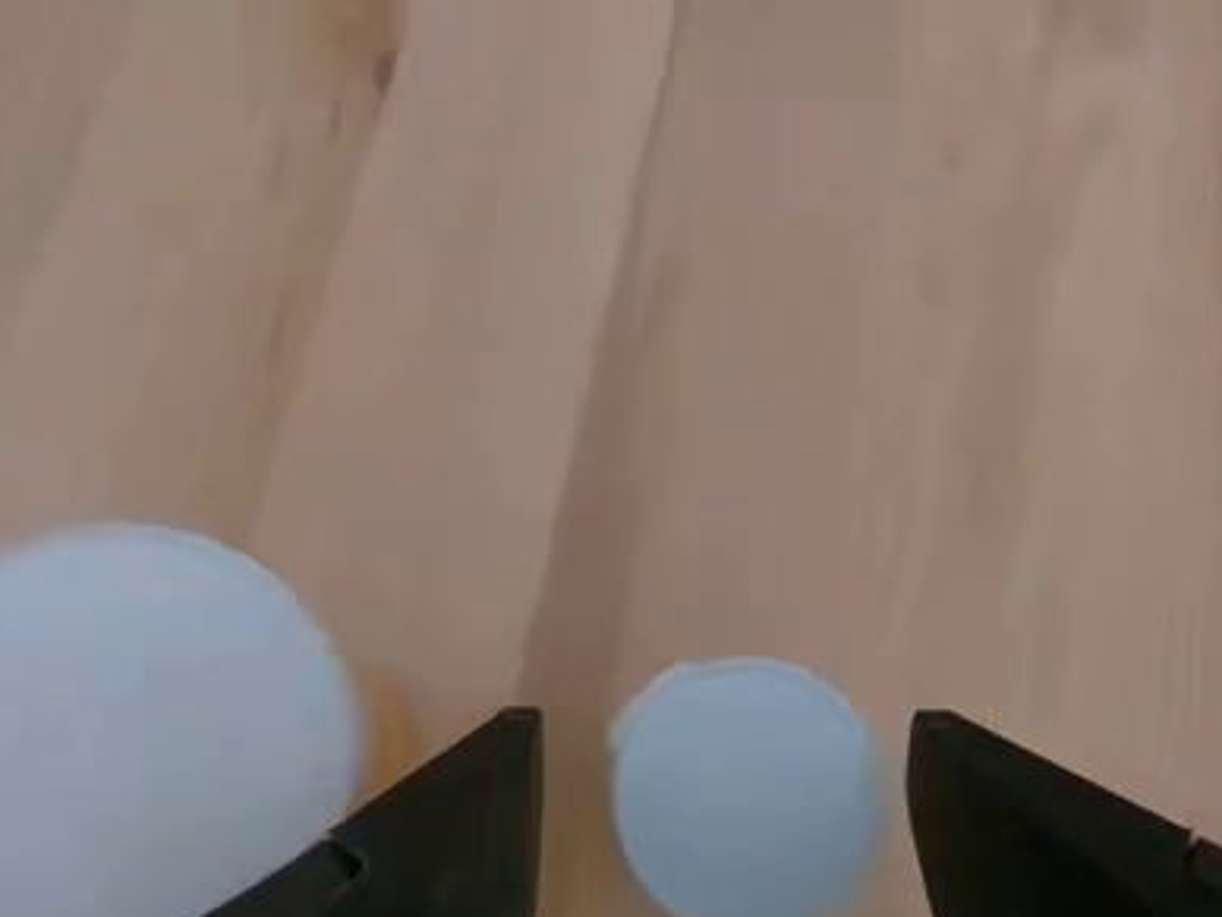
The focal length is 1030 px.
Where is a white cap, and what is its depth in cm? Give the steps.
Pixel: (744, 742)
Opposite edges: (615, 804), (876, 792)
Apparent size = √((876 - 615)² + (804 - 792)²) = 261 px
True size ≈ 2.4 cm
Depth = focal length · true size / apparent size = 1030 · 2.4 / 261 = 9.5 cm
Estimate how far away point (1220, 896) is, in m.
0.067
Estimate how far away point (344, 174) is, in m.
0.173
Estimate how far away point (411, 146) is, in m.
0.175
